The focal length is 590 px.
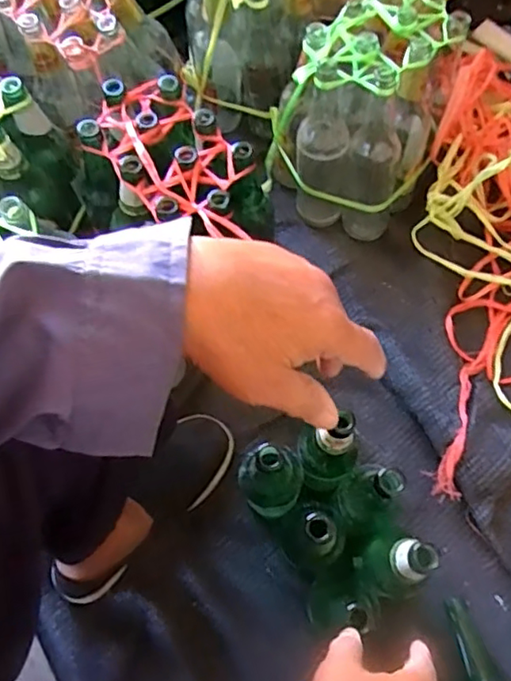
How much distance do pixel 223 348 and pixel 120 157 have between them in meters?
0.453

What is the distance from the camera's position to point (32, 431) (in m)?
0.317

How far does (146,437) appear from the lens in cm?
32.6

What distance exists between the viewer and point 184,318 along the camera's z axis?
0.270 m

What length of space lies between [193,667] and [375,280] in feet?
1.802

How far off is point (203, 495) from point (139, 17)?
640 millimetres

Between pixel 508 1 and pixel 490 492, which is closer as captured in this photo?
pixel 490 492

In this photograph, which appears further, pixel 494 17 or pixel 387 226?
pixel 494 17

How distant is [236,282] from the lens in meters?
0.283

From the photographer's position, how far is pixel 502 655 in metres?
0.694

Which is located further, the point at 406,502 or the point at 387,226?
the point at 387,226

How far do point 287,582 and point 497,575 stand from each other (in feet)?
0.845

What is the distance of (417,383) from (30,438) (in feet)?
1.858

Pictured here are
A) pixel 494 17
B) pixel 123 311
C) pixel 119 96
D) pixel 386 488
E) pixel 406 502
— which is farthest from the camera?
pixel 494 17

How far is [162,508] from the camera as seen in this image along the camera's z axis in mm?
759

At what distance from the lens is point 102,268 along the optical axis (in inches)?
10.60

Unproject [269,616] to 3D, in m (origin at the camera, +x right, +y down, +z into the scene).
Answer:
(0.018, 0.330, 0.722)

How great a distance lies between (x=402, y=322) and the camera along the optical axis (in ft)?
2.653

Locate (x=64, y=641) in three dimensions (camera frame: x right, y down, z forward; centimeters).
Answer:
(-21.8, 34.6, 70.5)

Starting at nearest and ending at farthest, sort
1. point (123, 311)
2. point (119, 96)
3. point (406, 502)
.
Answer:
point (123, 311), point (119, 96), point (406, 502)

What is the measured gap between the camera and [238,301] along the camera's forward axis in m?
0.283

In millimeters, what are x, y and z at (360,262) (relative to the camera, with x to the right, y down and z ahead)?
(155, -116, 869)

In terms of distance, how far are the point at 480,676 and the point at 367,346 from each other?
51.0 centimetres
